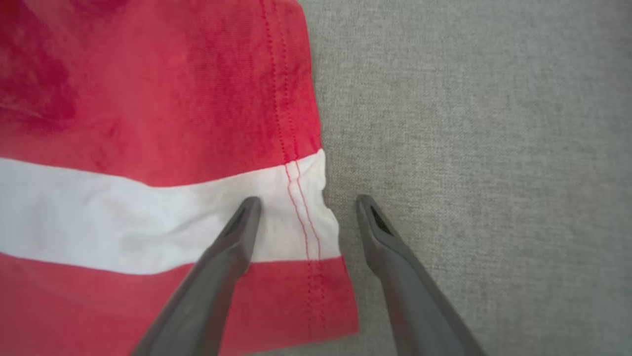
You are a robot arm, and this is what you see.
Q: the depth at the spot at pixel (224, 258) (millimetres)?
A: 76
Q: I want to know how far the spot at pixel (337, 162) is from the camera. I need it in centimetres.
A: 10.7
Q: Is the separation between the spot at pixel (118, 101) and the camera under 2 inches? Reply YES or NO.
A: NO
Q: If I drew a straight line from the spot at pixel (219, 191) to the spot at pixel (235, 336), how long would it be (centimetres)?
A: 6.1
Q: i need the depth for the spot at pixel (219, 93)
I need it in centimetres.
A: 11.4
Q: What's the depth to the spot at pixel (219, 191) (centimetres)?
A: 10.7
